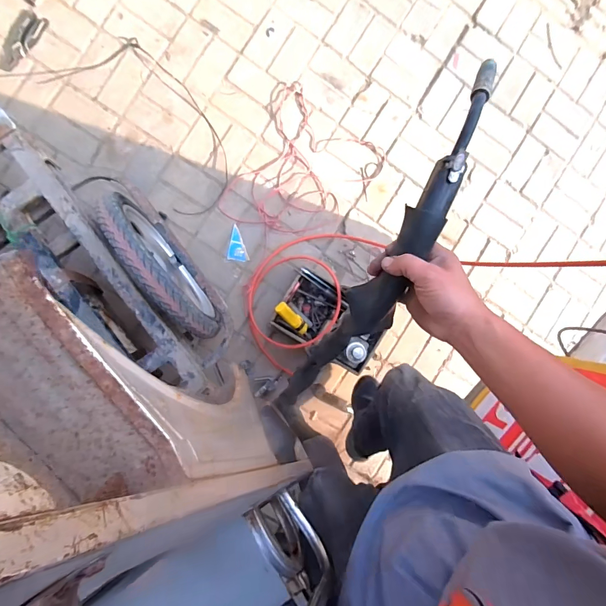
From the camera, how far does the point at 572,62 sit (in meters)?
1.23

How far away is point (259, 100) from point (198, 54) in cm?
23.6

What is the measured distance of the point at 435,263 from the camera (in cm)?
36.8

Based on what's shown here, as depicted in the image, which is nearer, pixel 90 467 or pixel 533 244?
pixel 90 467

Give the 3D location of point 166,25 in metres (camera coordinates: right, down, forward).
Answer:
(-0.432, -0.881, 1.116)

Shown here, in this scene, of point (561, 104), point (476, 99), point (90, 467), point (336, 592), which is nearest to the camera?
point (90, 467)

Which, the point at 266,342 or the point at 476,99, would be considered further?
the point at 266,342

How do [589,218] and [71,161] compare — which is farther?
[589,218]

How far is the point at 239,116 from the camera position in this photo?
1157 mm

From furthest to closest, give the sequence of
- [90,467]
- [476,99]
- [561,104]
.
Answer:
[561,104], [476,99], [90,467]

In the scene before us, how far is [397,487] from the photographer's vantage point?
1.709 feet

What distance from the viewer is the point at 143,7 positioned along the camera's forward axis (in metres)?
1.10

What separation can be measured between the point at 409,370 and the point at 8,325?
2.172ft

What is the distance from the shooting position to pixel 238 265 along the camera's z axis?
1.19m

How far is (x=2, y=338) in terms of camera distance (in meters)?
0.29

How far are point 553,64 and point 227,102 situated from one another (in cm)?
113.2

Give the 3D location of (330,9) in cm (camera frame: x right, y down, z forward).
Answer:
(8.9, -96.6, 115.6)

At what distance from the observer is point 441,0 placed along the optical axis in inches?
46.86

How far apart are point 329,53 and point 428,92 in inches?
14.20

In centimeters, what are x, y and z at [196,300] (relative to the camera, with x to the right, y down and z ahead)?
(-30.9, -0.7, 102.3)

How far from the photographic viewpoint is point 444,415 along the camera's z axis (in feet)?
1.91

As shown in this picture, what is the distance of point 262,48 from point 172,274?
824 mm

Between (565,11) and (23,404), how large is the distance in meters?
1.85
